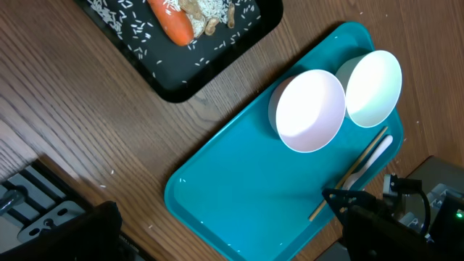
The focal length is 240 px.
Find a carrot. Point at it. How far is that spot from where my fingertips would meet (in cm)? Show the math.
Where the fingertips would meet: at (229, 214), depth ≈ 9.5 cm
Carrot: at (176, 25), depth ≈ 25.8 cm
Forward = object depth - fingertip depth = 25.8 - 9.5 = 16.3 cm
Right of the fingertips ≈ -6.1 cm
Down from the fingertips ≈ -15.1 cm
Total distance = √(forward² + right² + down²) = √(16.3² + (-6.1)² + (-15.1)²) = 23.0 cm
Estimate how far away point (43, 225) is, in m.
0.267
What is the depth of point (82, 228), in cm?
7.2
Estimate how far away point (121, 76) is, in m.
0.279
